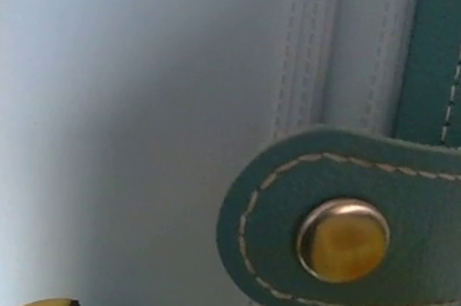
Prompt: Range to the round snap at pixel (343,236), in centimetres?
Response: About 6.5 cm from the camera.

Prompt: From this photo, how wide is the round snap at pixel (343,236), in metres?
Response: Looks like 0.010 m.

